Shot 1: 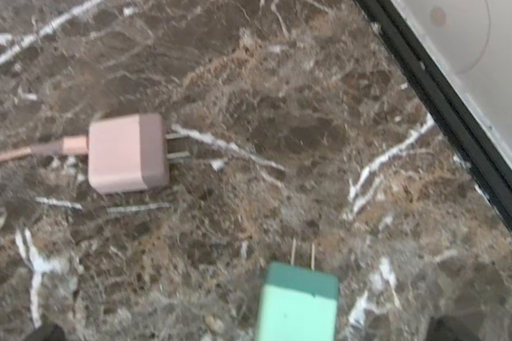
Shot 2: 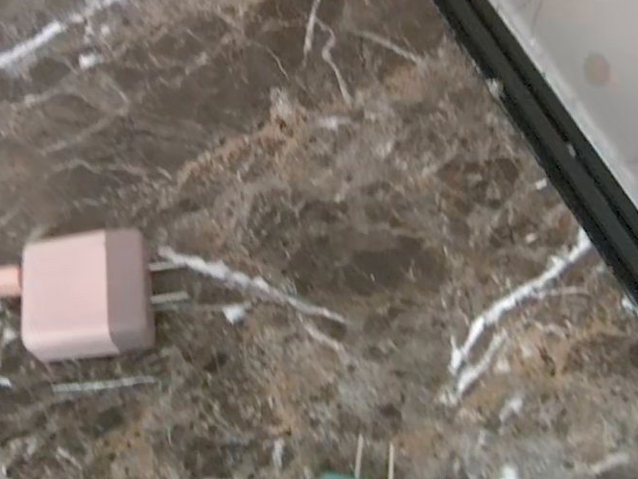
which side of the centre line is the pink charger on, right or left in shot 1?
left
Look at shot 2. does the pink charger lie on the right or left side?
left
